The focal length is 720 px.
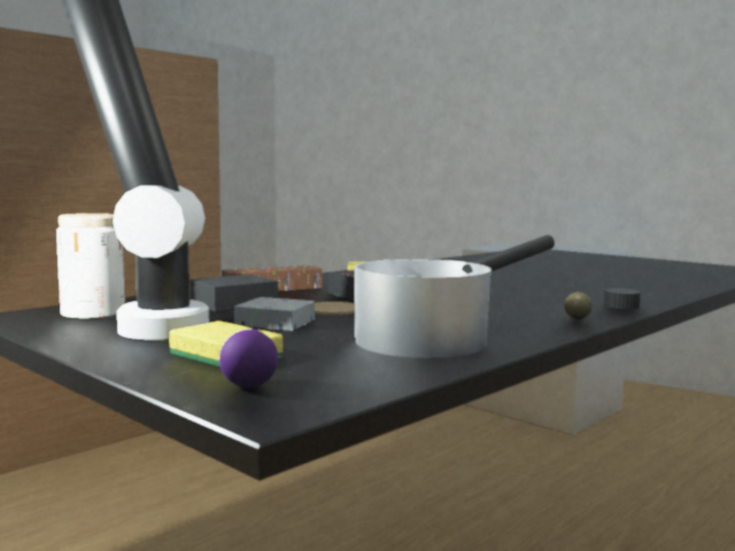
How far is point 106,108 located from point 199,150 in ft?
5.755

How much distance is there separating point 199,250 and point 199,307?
5.737 ft

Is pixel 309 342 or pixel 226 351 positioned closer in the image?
pixel 226 351

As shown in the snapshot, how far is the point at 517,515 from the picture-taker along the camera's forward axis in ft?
6.494

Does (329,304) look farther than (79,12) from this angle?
Yes

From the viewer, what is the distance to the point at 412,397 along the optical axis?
690 mm

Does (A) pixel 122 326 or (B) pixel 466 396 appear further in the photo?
(A) pixel 122 326

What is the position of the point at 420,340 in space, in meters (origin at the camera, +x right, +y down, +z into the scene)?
(0.062, 0.075, 0.827)

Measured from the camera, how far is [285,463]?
57.8 cm

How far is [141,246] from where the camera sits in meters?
0.883

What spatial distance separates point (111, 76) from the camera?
871mm

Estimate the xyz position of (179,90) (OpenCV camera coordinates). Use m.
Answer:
(-0.657, -0.649, 2.509)

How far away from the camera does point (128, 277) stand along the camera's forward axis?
8.010ft

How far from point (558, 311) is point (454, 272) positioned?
9.88 inches

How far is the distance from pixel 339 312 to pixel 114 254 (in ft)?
1.099

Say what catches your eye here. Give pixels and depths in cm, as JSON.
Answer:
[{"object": "box", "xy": [275, 313], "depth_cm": 96.8}, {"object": "pot", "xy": [430, 302], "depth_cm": 82.0}, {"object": "ball", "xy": [578, 305], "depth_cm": 104.8}]

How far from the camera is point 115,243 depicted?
1.022 meters

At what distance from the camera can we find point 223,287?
3.582ft
